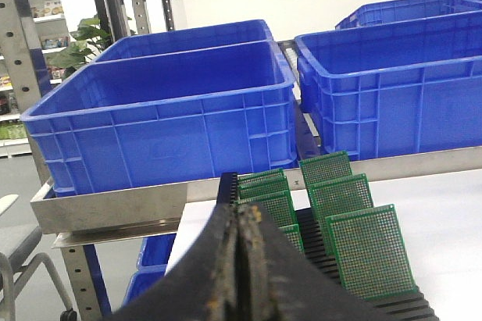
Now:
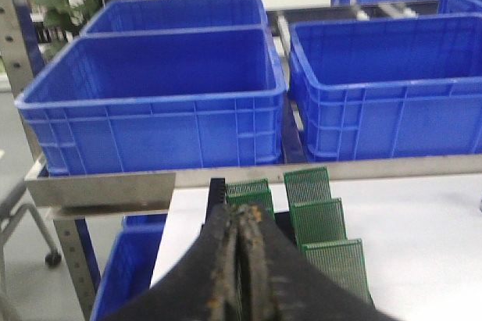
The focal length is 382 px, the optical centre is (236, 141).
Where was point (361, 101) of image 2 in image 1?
[376, 88]
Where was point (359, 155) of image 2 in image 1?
[382, 152]
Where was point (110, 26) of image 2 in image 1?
[120, 57]
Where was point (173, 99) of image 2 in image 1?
[179, 101]
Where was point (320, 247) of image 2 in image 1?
[347, 218]
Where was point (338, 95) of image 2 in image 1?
[351, 84]
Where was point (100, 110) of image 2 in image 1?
[105, 118]
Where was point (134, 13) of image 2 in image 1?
[143, 49]
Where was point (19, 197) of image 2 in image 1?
[33, 247]
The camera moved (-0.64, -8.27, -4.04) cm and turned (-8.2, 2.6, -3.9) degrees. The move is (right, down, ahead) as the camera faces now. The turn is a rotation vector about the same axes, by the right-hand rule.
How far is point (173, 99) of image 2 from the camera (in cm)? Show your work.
In image 1: (179, 101)
Lens distortion: small
Without the rotation = (179, 101) rotated by (8.2, -2.6, 3.9) degrees = (164, 39)
Shift in y = 39 − 99 = -60 px
Pixels from centre = 39 − 141 = -102 px
Depth = (focal length × move down − pixels from centre × move ahead) / shift = (382 × (-8.27) − (-102) × (-4.04)) / (-60) = (-3159.14 − 412.08) / (-60) = -3571.22 / (-60) = 59.5 cm
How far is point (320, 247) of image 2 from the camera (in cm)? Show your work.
In image 1: (347, 218)
Lens distortion: small
Without the rotation = (347, 218) rotated by (8.2, -2.6, 3.9) degrees = (323, 168)
Shift in y = 168 − 247 = -79 px
Pixels from centre = 168 − 141 = 27 px
Depth = (focal length × move down − pixels from centre × move ahead) / shift = (382 × (-8.27) − 27 × (-4.04)) / (-79) = (-3159.14 − (-109.08)) / (-79) = -3050.06 / (-79) = 38.6 cm
